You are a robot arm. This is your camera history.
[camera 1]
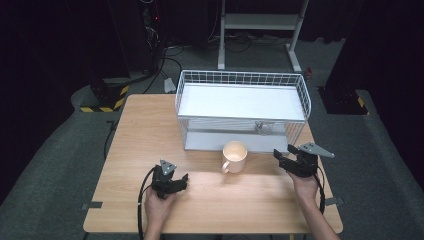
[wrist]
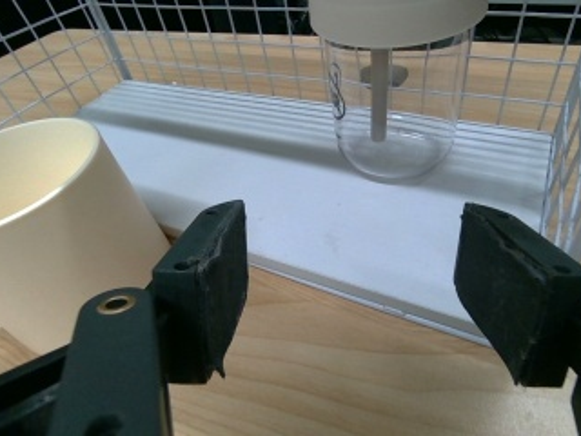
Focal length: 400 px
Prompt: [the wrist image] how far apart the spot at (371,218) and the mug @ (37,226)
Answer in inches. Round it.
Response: 6 in

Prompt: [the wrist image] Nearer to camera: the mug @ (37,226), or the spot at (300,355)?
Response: the mug @ (37,226)

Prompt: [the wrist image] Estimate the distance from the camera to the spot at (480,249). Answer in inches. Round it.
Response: 3 in

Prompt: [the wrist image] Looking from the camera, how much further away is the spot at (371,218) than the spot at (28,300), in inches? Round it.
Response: 2 in

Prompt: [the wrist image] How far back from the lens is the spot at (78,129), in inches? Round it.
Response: 7 in

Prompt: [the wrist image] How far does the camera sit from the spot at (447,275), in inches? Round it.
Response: 7 in

